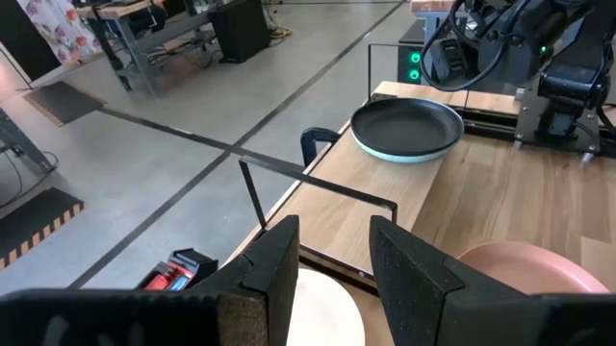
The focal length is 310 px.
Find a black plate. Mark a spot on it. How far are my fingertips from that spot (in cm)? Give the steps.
Where the fingertips would meet: at (338, 230), depth ≈ 11.0 cm
Black plate: at (402, 126), depth ≈ 59.0 cm
Ahead = object depth - fingertip depth = 59.0 - 11.0 = 48.0 cm
Right of the fingertips ≈ 16.6 cm
Down from the fingertips ≈ -11.3 cm
Distance = √(ahead² + right² + down²) = √(48.0² + 16.6² + (-11.3)²) = 52.0 cm
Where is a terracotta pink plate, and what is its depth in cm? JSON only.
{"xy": [535, 270], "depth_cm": 41.4}
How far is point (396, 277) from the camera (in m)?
0.08
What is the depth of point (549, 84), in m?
0.52
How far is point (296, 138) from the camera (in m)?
2.36
